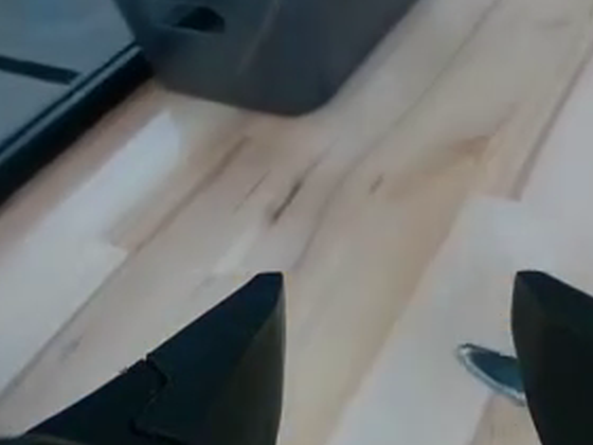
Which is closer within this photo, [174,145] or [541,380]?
[541,380]

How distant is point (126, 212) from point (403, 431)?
0.590 feet

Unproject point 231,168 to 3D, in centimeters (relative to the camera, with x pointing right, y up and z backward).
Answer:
(-3.2, 2.8, -35.3)

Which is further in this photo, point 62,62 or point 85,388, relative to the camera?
point 62,62

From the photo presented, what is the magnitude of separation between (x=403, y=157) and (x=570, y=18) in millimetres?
148

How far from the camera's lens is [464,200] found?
0.996 ft

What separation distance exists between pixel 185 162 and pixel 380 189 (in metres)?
0.11

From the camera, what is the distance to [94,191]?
363mm

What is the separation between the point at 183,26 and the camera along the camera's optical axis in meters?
0.36

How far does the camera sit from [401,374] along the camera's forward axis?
0.825 feet

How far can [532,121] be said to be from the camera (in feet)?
1.08

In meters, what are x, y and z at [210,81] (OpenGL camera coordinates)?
(-0.047, 0.079, -0.381)

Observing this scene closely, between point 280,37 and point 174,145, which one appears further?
point 174,145

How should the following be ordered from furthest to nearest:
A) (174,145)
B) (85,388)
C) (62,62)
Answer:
(62,62) > (174,145) > (85,388)

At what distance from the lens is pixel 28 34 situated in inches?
92.76

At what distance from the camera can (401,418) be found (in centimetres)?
23.9

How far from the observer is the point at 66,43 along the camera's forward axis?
2265 millimetres

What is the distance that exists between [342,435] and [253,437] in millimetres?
165

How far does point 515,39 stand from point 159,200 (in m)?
0.22

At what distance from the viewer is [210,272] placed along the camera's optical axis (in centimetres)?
30.6

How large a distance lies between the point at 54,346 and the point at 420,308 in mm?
153

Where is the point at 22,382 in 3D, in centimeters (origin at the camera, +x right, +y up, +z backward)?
(-11.0, -6.4, -28.6)

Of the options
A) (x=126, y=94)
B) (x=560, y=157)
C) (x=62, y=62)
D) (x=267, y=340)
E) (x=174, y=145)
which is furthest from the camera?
(x=62, y=62)
